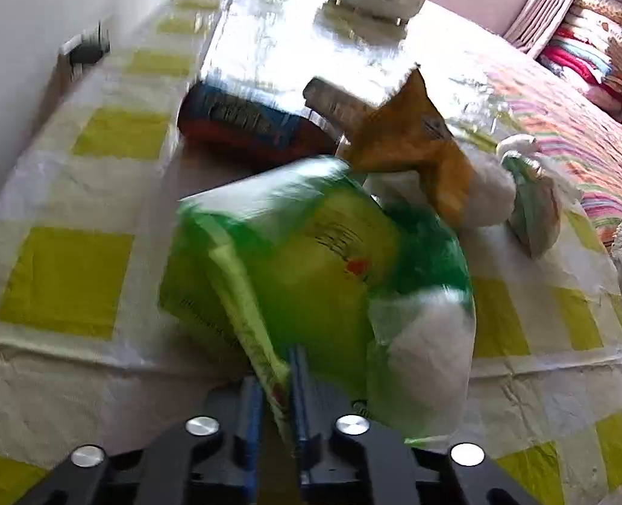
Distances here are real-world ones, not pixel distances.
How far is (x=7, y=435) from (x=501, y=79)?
907mm

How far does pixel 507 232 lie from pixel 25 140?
24.73 inches

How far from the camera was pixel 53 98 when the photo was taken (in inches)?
18.71

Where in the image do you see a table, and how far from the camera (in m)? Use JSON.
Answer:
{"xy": [59, 273], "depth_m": 0.135}

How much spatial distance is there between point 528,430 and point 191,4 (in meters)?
0.58

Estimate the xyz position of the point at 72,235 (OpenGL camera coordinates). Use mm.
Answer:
(-112, 9, -149)

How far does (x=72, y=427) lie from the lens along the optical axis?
0.332 feet

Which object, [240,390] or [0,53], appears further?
[0,53]

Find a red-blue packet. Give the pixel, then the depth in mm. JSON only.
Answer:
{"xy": [252, 123], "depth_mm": 185}

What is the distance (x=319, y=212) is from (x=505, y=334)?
145 millimetres

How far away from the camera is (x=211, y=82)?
0.18m

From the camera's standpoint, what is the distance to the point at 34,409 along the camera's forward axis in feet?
0.32

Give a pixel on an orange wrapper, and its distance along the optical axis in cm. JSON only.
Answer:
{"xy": [415, 141], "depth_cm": 14.9}

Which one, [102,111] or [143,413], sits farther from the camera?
[102,111]

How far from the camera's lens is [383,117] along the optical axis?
0.15 meters

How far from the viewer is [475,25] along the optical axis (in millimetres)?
1201

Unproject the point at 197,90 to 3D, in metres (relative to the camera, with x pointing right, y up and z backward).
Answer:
(-0.059, 0.089, -0.180)

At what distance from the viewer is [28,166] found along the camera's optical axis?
0.16 m

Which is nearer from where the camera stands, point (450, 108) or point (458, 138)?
point (458, 138)

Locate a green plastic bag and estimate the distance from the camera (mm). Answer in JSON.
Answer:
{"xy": [307, 267], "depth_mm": 123}

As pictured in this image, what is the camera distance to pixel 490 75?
0.67 meters
